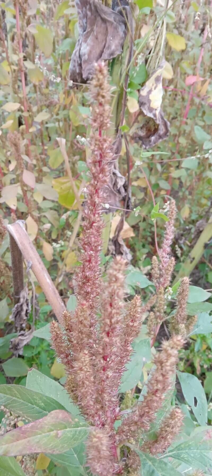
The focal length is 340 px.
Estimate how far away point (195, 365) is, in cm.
70.7
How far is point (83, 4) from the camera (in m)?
0.423
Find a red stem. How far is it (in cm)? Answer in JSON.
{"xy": [197, 73], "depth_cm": 77.3}
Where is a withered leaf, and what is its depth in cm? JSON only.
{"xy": [151, 112], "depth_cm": 48.1}
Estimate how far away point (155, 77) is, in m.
0.456
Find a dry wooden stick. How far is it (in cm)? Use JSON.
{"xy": [34, 266], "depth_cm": 42.8}
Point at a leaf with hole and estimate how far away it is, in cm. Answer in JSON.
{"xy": [194, 396], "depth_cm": 41.7}
